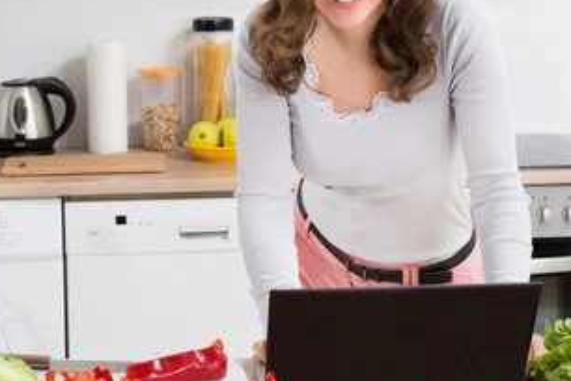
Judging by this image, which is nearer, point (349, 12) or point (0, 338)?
point (349, 12)

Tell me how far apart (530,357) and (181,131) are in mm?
2091

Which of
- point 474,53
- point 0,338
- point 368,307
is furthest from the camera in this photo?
point 0,338

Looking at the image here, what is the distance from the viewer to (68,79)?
13.5 feet

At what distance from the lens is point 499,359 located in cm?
196

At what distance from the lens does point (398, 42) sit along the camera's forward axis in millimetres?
2352

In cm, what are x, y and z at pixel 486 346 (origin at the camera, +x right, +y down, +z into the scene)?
(25, 20, 193)

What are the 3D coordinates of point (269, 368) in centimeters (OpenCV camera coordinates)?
(-2, 23, 196)

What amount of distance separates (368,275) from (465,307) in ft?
2.23

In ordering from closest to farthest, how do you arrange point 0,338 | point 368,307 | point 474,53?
point 368,307 → point 474,53 → point 0,338

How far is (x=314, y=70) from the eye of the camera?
2392 millimetres

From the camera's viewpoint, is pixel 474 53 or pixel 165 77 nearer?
pixel 474 53

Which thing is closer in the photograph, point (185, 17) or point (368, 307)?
point (368, 307)

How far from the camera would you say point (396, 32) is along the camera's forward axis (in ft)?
7.70

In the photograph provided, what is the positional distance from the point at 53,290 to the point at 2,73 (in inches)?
29.3

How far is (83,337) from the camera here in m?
3.65

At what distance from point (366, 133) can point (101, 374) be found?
57 cm

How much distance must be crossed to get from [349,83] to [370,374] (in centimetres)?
60

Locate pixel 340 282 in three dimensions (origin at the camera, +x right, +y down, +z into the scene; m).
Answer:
(0.09, 0.15, 2.58)

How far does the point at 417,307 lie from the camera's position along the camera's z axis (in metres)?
1.87

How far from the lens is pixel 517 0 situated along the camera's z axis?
13.6 ft

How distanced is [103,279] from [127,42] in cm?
76

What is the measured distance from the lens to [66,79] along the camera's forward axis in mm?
4105
